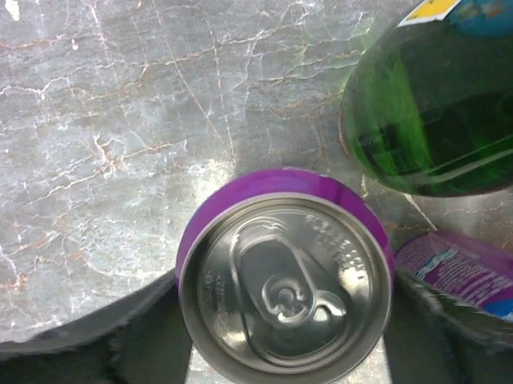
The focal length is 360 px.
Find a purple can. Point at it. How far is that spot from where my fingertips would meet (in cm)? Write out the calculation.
Where the fingertips would meet: at (287, 265), depth ≈ 14.9 cm
Purple can: at (284, 269), depth ≈ 9.1 cm
Forward = object depth - fingertip depth = 9.1 - 14.9 = -5.8 cm
Right of the fingertips ≈ 0.0 cm
Down from the fingertips ≈ -0.6 cm
Straight-line distance = sqrt(forward^2 + right^2 + down^2) = sqrt((-5.8)^2 + 0.0^2 + (-0.6)^2) = 5.8 cm
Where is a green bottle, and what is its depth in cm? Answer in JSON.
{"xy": [462, 104], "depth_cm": 7.8}
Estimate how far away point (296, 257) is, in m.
0.091
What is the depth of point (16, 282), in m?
0.204
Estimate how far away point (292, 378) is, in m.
0.097
